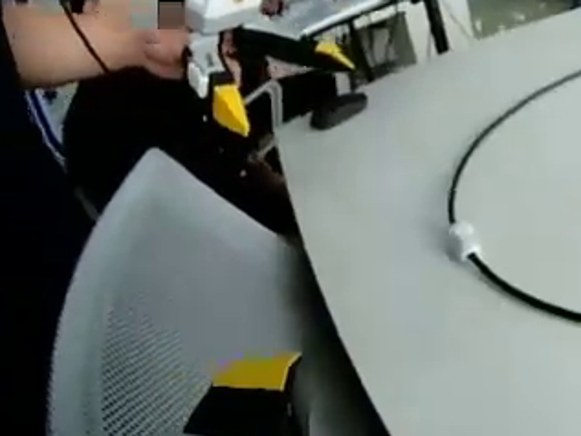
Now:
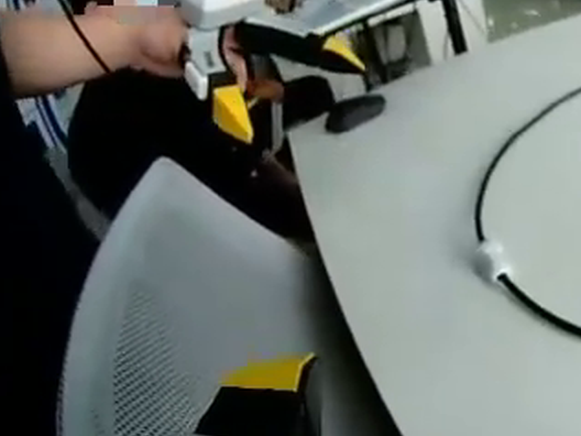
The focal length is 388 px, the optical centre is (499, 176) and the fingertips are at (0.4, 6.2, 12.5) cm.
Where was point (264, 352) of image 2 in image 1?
[251, 346]
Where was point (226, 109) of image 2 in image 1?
[225, 105]
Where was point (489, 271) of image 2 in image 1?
[459, 251]
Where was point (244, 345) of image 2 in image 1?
[231, 336]
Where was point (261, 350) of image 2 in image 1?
[247, 343]
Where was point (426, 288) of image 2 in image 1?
[401, 271]
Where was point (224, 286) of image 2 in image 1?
[211, 274]
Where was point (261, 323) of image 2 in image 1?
[246, 311]
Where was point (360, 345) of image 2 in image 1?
[343, 337]
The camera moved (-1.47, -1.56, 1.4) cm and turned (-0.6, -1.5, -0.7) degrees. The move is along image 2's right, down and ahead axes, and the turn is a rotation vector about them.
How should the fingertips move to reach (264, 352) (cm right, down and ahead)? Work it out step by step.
In image 1: (251, 346)
Lens distortion: too large to triangulate
Depth by eye ≈ 23.7 cm
Right of the camera ≈ -18.1 cm
Down from the camera ≈ 13.6 cm
Offset = (right, down, depth) - fingertips = (-18.1, 13.6, 23.7) - (0.4, 6.2, 12.5) = (-18.5, 7.4, 11.2) cm
Between the fingers? no
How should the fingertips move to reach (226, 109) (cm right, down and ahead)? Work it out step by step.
In image 1: (225, 105)
Lens distortion: too large to triangulate
Depth by eye ≈ 22.9 cm
Right of the camera ≈ -19.9 cm
Down from the camera ≈ -4.9 cm
Offset = (right, down, depth) - fingertips = (-19.9, -4.9, 22.9) - (0.4, 6.2, 12.5) = (-20.3, -11.1, 10.4) cm
Between the fingers? no
